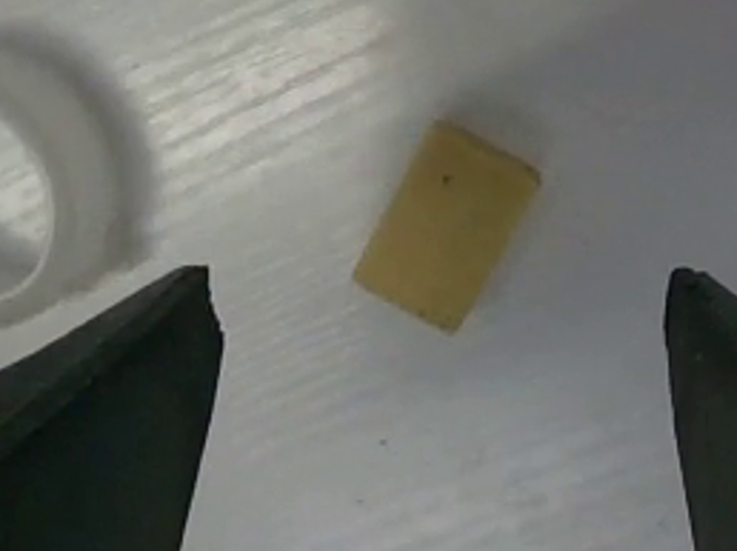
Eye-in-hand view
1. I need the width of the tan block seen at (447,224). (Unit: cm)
I'd put it at 2.2cm.
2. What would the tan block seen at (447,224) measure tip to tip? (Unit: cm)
It's 3.4cm long.
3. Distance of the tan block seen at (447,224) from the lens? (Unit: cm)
Approximately 19.9cm.
